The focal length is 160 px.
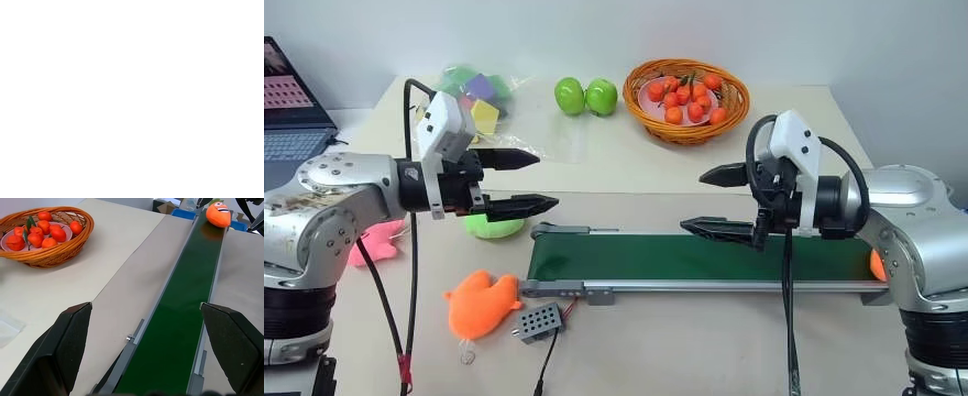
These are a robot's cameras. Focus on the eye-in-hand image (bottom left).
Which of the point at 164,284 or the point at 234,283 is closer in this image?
the point at 164,284

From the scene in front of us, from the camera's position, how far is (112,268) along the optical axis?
41.3cm

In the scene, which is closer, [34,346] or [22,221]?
[34,346]

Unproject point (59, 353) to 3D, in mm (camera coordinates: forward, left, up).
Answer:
(60, 27, -21)

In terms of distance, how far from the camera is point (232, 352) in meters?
0.072

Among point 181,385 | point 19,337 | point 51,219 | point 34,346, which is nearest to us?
point 34,346

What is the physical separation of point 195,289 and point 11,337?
0.336m

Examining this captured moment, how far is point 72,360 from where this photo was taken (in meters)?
0.071

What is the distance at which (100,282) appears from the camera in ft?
1.251

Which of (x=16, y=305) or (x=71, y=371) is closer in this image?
(x=71, y=371)

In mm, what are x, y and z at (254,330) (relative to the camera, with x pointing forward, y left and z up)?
(67, -51, -13)

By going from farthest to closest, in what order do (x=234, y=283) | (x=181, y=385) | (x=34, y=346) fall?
(x=234, y=283) → (x=181, y=385) → (x=34, y=346)

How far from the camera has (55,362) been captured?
5.9 cm

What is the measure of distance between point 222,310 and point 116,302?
0.274 metres

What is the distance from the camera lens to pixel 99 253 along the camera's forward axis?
45.2 cm

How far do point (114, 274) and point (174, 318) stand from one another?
0.671ft

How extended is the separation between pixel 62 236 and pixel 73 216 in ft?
0.337

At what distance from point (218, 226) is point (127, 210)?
35.8cm

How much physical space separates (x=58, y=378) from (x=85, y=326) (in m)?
0.029

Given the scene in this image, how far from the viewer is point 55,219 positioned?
1.595 feet

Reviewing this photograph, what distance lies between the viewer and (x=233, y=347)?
0.234 ft

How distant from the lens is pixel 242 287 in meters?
0.381

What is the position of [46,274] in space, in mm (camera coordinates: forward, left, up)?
(391, 207, 56)
